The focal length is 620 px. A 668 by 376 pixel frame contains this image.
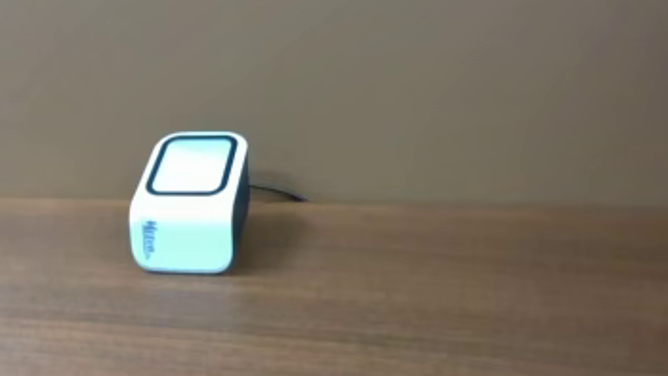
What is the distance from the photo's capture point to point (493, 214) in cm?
61.2

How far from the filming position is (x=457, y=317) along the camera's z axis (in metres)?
0.456

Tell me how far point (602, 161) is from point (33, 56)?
1.880 ft

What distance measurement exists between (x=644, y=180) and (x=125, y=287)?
1.589 feet

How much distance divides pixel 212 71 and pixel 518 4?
285 mm

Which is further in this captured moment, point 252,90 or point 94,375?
point 252,90

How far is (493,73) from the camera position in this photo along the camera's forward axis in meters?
0.589

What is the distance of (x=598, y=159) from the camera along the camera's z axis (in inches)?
24.11

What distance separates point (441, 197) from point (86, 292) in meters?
0.354

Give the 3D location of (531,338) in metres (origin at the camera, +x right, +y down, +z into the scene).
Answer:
(0.131, 0.102, 0.432)

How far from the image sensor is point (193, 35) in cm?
59.7

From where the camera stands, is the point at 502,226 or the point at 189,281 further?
the point at 502,226

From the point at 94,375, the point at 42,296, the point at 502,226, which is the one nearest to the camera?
the point at 94,375

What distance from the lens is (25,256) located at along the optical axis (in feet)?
1.790

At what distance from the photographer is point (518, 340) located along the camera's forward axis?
42.9cm

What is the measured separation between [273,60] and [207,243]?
0.659 feet

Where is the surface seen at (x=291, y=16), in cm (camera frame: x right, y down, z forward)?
(-4.1, -15.9, 58.2)

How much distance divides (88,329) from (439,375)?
9.92 inches

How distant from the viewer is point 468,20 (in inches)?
22.53

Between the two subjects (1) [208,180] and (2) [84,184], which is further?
(2) [84,184]

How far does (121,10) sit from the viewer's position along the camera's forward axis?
23.30 inches

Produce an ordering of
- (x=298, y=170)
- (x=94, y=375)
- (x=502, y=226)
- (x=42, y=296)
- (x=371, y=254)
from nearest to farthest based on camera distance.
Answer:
(x=94, y=375) → (x=42, y=296) → (x=371, y=254) → (x=502, y=226) → (x=298, y=170)

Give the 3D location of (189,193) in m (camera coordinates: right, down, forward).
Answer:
(-0.122, 0.005, 0.513)
